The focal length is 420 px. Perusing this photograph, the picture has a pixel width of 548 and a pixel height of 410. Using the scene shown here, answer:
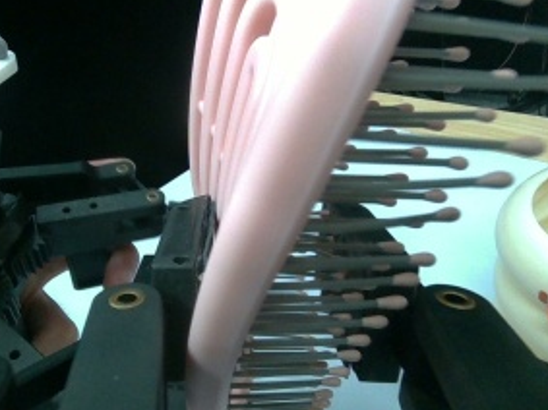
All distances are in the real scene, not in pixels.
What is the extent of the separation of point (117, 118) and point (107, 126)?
0.03m

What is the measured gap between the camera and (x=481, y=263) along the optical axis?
308mm

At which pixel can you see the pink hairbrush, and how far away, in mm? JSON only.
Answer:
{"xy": [270, 173], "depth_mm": 49}

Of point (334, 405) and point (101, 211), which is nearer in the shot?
point (101, 211)

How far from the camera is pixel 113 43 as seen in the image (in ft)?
3.36

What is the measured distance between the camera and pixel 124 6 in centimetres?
101.4

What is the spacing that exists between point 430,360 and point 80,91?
3.666 ft

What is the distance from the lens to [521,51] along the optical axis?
1368mm

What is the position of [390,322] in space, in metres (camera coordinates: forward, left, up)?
(0.081, -0.021, -0.022)

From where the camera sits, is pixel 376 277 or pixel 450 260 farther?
pixel 450 260

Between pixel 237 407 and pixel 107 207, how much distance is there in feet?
0.33

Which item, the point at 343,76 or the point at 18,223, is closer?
the point at 343,76

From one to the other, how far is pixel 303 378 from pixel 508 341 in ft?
0.12

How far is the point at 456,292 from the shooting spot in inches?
3.06

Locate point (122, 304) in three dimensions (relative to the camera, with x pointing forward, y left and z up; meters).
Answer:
(0.068, 0.025, -0.017)

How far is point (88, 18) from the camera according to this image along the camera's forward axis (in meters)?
0.97

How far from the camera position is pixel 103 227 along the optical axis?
15.8cm

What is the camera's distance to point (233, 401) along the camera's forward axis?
84 mm
